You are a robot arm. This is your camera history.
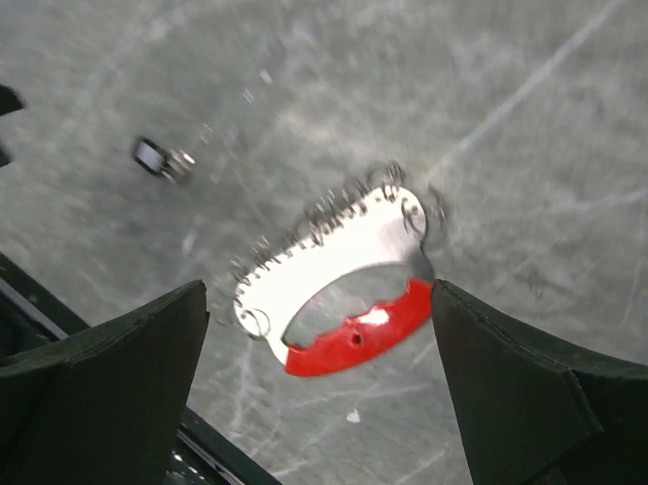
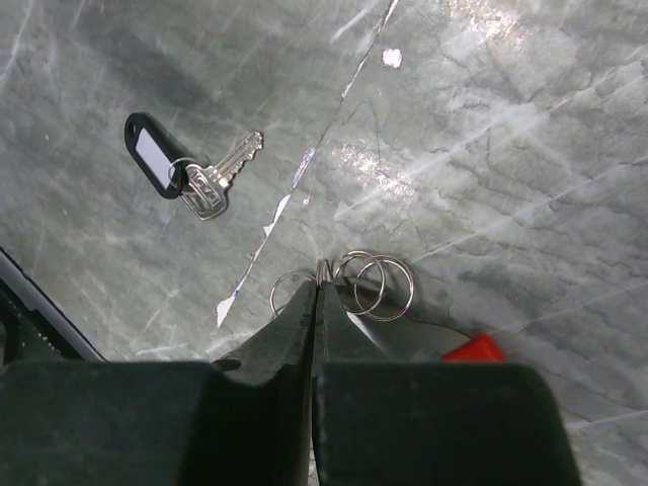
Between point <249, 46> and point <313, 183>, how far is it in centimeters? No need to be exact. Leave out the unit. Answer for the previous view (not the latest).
12
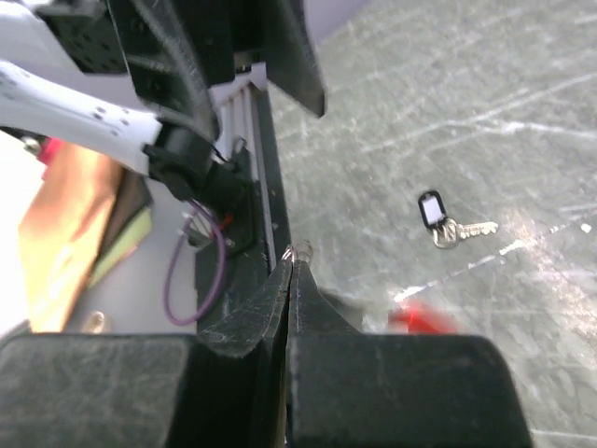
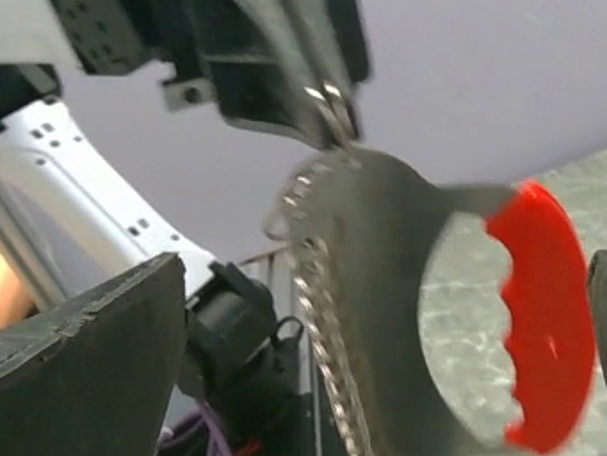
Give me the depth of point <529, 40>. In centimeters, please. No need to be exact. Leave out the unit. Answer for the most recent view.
78
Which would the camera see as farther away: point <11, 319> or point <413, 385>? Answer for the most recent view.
point <11, 319>
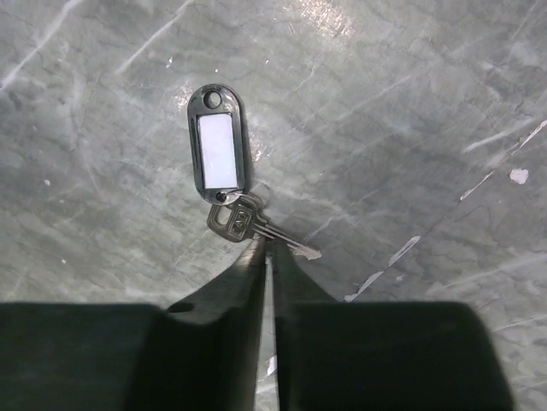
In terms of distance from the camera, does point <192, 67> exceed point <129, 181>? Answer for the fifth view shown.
Nope
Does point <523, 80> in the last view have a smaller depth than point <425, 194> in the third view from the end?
Yep
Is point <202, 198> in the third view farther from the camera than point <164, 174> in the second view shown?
Yep
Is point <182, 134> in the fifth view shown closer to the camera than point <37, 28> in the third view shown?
Yep
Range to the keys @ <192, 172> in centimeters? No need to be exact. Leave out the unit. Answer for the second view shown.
18
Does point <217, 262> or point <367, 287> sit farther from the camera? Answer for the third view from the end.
point <217, 262>
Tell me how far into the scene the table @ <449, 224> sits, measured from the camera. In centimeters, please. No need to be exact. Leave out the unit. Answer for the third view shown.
33
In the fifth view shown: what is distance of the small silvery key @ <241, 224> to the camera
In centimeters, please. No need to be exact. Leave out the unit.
15
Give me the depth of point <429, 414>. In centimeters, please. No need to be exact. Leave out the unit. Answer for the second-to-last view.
20
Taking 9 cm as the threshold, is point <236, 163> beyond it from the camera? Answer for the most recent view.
Yep
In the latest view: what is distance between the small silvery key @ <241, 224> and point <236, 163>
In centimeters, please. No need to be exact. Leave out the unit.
3
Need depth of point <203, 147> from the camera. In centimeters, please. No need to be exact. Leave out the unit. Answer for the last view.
14
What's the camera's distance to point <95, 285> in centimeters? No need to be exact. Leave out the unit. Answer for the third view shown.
70
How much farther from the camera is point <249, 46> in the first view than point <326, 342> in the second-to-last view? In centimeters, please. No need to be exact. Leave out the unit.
10
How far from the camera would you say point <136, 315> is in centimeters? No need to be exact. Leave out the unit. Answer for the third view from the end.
56
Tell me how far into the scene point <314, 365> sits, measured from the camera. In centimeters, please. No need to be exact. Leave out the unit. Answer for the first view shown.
27
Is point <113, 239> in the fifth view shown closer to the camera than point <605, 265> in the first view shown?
Yep
